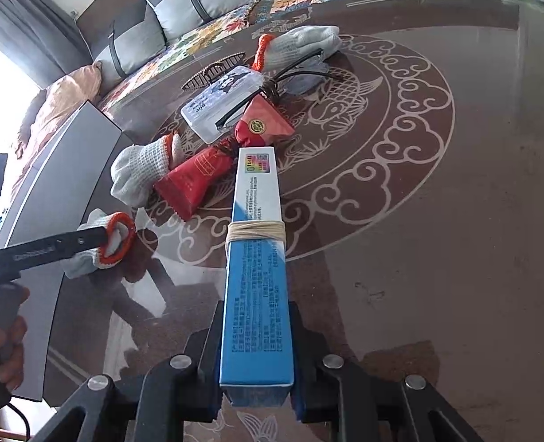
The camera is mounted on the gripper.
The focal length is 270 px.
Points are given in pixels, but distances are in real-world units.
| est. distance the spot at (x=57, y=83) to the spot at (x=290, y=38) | 1.709 m. |
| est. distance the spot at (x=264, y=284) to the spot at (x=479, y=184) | 0.147 m. |
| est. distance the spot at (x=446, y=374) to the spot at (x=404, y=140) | 0.153 m. |
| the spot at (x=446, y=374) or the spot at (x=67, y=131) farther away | The spot at (x=67, y=131). |
